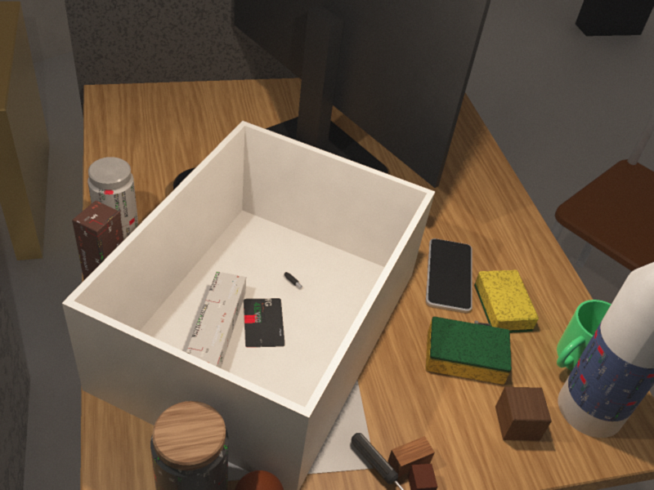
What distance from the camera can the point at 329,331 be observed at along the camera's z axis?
1.015m

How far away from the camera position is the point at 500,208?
1.247 metres

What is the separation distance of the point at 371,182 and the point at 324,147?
0.792ft

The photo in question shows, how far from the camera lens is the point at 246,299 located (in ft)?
3.412

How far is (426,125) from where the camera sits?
3.360 feet

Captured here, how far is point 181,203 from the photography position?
95.7 centimetres

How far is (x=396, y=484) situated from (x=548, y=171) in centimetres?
227.8

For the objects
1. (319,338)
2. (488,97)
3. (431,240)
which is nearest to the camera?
(319,338)

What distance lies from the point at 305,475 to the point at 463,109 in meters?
0.860

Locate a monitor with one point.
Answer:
(373, 71)

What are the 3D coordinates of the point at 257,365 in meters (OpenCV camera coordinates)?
(-0.093, 0.160, 0.963)

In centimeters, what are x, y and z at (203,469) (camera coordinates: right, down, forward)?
(-12.4, 22.5, 72.8)

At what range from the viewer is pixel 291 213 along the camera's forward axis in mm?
1128

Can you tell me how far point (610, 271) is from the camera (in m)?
2.535

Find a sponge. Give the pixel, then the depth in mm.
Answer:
(468, 350), 976 mm

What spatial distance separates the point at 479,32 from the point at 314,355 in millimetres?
468

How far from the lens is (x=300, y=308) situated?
104.0 cm

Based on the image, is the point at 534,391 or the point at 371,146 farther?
the point at 371,146
